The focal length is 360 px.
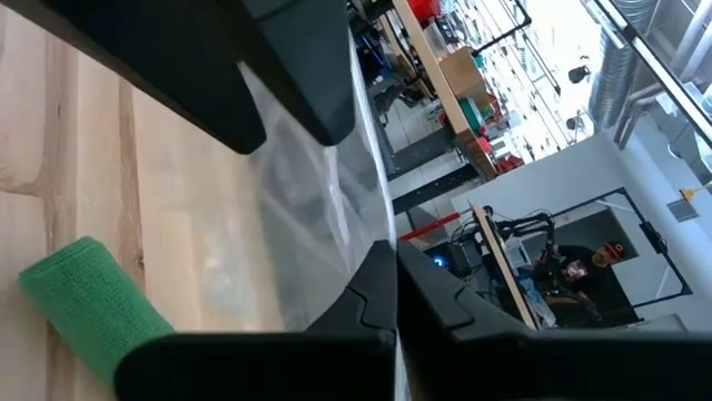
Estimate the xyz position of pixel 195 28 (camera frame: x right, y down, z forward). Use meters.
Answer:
(-0.047, -0.051, 0.106)

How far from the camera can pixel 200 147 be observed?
0.375m

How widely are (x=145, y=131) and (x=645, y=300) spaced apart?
4.171 meters

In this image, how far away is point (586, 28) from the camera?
373.1 cm

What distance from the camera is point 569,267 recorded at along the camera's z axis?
3263 mm

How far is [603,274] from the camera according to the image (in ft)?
10.668

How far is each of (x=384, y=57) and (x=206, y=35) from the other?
337.3cm

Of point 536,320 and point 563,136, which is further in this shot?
point 563,136

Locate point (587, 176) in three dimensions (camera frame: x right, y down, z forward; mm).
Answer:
(2380, -239, 3675)

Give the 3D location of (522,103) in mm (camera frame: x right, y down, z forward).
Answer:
(1936, -1122, 4179)

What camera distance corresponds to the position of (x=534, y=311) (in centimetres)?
270.3

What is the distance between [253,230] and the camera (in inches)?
15.35

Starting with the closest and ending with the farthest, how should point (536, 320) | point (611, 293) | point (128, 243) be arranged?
1. point (128, 243)
2. point (536, 320)
3. point (611, 293)

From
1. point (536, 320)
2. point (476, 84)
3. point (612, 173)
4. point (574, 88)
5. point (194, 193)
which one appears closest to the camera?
point (194, 193)

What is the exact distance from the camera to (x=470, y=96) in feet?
4.210

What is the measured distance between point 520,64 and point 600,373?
15.710 feet

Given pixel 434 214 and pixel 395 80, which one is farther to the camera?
pixel 434 214

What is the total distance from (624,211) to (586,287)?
2.800ft

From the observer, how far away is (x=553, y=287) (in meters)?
3.103

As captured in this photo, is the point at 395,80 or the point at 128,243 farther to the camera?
the point at 395,80

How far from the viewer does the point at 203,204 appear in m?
0.345

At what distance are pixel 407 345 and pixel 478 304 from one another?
0.024 meters

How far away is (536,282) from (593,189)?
54.36 inches
